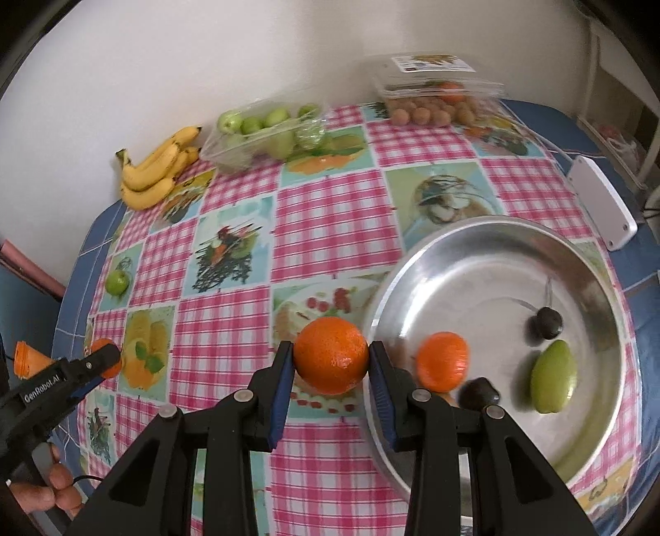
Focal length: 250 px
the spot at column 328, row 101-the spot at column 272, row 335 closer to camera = The spot at column 272, row 335
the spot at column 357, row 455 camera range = 0.154 m
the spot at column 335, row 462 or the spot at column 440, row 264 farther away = The spot at column 440, row 264
